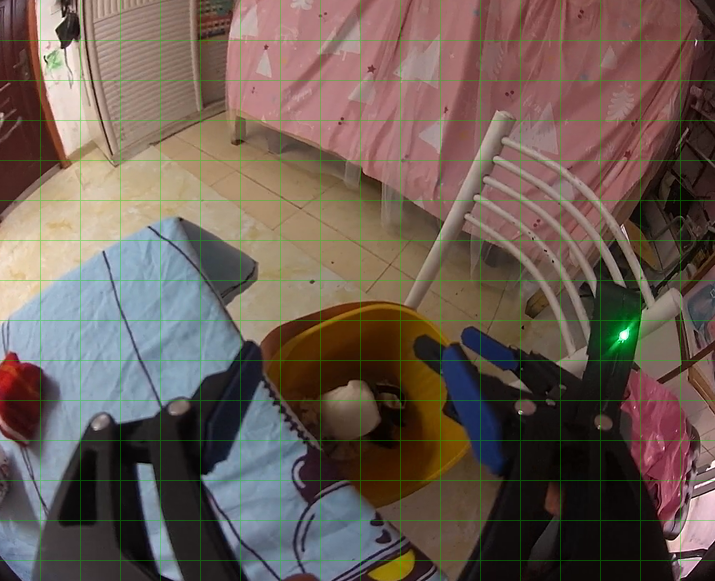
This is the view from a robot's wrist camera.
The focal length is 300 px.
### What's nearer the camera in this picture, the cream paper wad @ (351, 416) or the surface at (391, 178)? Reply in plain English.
Closer: the cream paper wad @ (351, 416)

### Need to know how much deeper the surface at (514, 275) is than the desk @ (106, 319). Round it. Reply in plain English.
By about 110 centimeters.

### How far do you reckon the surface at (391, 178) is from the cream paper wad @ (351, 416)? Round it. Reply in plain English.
Straight line: 100 centimeters.

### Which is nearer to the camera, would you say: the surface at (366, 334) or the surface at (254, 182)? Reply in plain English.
The surface at (366, 334) is nearer the lens.

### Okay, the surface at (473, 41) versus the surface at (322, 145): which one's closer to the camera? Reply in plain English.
The surface at (473, 41) is nearer.

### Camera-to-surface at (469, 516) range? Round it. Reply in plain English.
Depth: 72 centimeters.

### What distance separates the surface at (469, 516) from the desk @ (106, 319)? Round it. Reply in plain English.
Around 108 centimeters.

